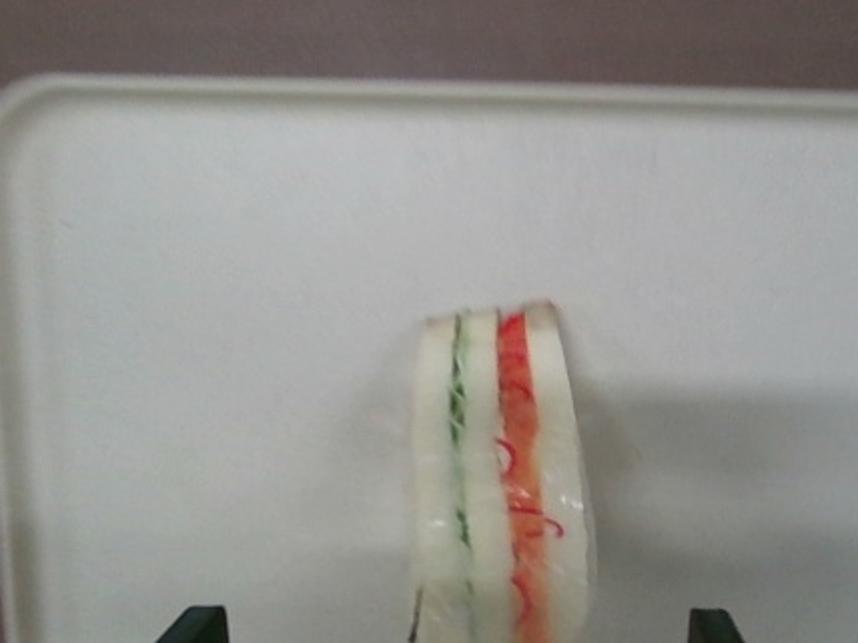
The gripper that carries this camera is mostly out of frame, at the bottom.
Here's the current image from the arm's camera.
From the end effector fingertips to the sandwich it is 6 cm.
